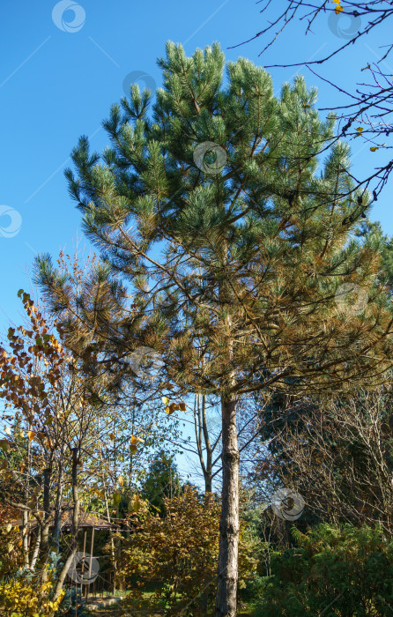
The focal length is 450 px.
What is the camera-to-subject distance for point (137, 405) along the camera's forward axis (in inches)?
224

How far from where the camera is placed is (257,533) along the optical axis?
1168cm

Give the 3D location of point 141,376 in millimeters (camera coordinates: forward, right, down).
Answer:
(5352, -661, 820)

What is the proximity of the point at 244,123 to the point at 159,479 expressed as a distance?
9320 mm

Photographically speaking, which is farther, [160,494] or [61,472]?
[160,494]

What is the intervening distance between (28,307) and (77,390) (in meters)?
1.13

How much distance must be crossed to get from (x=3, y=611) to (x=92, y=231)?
356 centimetres

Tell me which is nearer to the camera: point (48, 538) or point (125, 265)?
point (48, 538)

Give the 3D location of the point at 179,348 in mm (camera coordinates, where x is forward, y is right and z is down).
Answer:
(4535, -175, 408)

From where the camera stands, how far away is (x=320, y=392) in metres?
5.60

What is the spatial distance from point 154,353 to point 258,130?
284cm

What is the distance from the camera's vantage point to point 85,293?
492cm

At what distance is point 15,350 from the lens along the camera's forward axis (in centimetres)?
434

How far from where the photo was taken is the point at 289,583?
5.05 m

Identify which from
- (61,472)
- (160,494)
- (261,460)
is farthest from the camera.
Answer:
(160,494)

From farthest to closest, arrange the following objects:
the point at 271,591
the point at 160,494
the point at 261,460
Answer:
the point at 160,494, the point at 261,460, the point at 271,591

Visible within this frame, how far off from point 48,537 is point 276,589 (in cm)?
268

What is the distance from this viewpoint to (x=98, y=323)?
16.8 feet

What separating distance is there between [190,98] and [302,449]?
20.5ft

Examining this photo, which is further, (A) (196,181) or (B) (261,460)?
(B) (261,460)

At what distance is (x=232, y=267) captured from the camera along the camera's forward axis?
16.1 ft

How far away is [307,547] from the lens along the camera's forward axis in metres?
5.59

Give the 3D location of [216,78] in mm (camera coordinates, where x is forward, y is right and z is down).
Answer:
(5844, 260, -3010)
